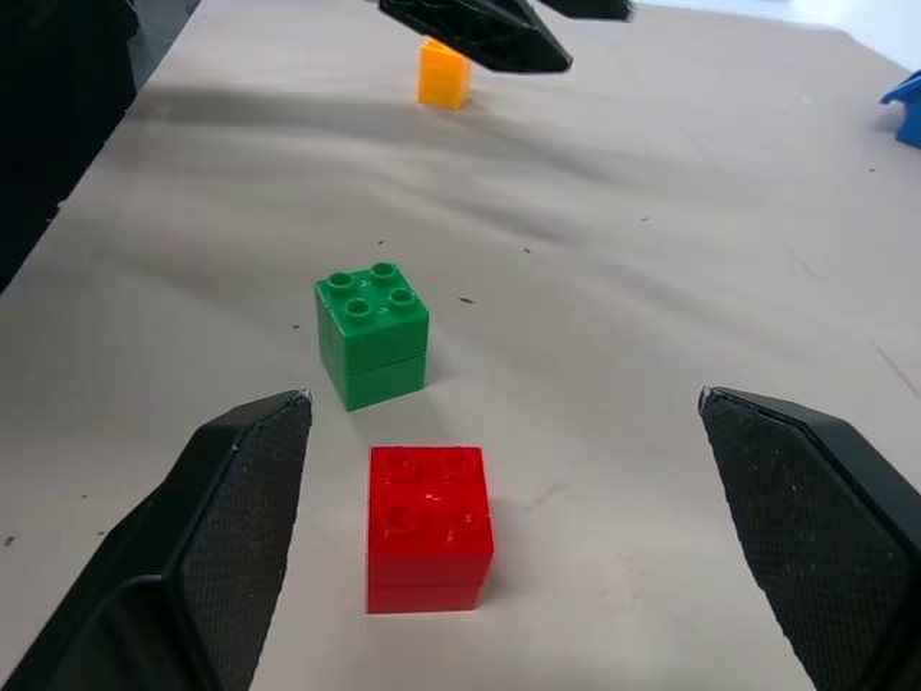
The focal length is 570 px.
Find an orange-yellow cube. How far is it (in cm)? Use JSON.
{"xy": [446, 71], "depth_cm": 36.9}
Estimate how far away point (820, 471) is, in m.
0.070
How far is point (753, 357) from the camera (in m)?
0.245
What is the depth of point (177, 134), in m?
0.323
